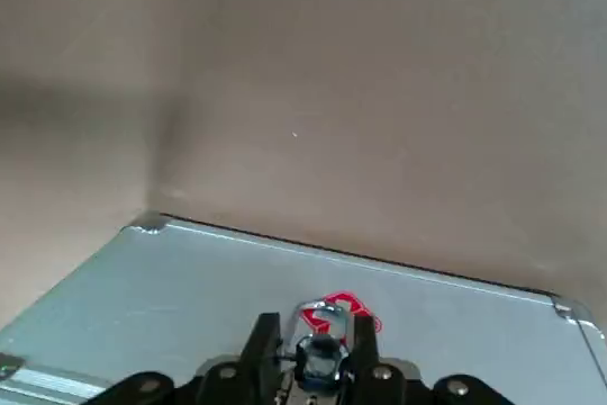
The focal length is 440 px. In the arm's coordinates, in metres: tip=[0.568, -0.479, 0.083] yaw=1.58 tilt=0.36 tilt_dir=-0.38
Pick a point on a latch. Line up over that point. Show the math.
Latch: at (318, 356)
Spot straight below the gripper: (318, 337)
Gap right in the image ≈ 0.005 m
Gap up in the image ≈ 0.012 m, ignoring height (the point only appears below the landing spot because of the viewpoint)
Image right, in the arm's axes = (cos(yaw), sin(yaw)) = (cos(1.58), sin(1.58)) = (-0.009, 1.000)
Image up, in the arm's axes = (-sin(yaw), cos(yaw)) = (-1.000, -0.009)
Move = gap right · image right + gap up · image up = 0.005 · (-0.009, 1.000) + 0.012 · (-1.000, -0.009) = (-0.012, 0.005) m
Goal = tip + move = (0.568, -0.479) + (-0.012, 0.005) = (0.556, -0.474) m
Length of the move = √((-0.012)² + 0.005²) = 0.013 m
Lined up before the move (within 0.02 m)? 0.013 < 0.02, so yes
